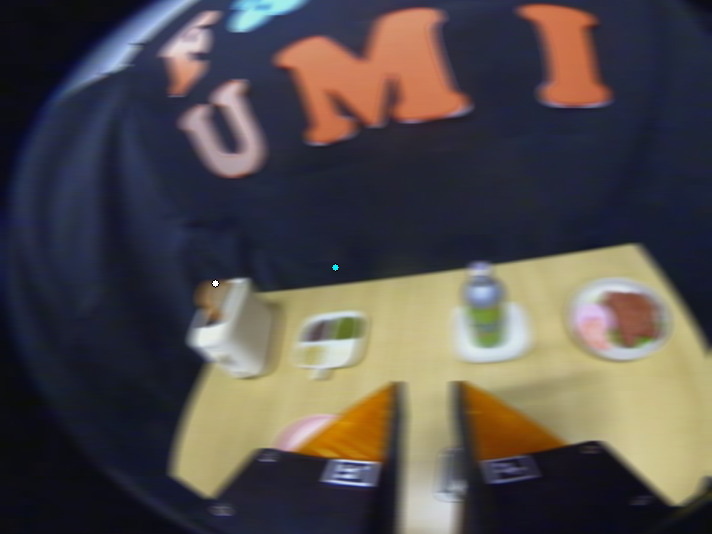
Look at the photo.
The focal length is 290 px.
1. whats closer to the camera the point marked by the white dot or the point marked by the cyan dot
the point marked by the white dot
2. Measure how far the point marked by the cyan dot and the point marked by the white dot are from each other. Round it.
41 cm
